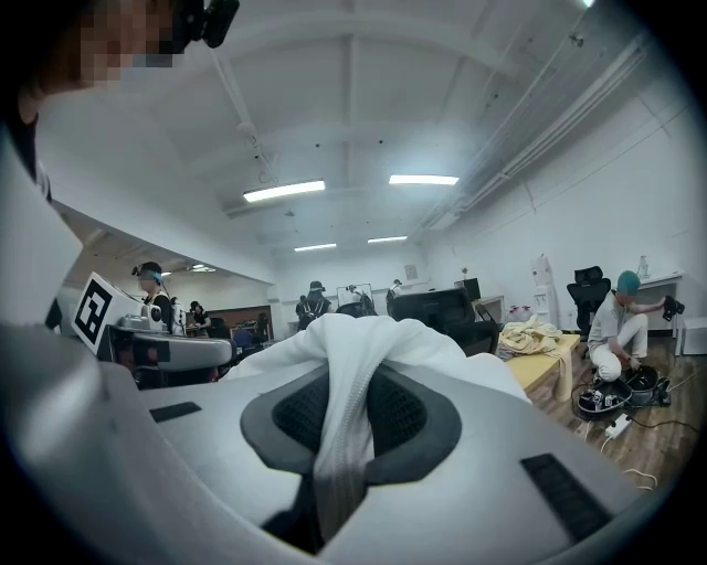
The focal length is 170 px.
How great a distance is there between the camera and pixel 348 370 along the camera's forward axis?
95mm

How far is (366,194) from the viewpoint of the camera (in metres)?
3.748

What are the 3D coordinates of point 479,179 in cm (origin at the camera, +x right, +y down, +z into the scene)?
(260.3, -209.0, 268.0)

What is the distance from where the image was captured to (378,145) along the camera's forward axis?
2482 mm

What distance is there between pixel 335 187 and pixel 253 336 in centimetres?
451.2

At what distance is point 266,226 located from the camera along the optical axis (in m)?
4.360

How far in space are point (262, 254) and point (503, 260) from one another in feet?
21.652

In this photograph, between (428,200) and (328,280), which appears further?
(328,280)

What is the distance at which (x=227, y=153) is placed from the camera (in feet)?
6.452

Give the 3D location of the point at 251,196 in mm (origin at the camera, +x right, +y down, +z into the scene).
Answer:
(-1617, -1287, 2200)

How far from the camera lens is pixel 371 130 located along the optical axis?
2.179 meters

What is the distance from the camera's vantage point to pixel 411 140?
7.829ft

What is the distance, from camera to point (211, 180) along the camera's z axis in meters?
2.358

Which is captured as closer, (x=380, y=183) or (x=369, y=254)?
(x=380, y=183)

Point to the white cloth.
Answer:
[357,344]

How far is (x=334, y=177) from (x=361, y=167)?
0.612 metres

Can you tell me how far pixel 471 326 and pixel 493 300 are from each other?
11.005ft

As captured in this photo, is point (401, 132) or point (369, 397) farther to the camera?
point (401, 132)
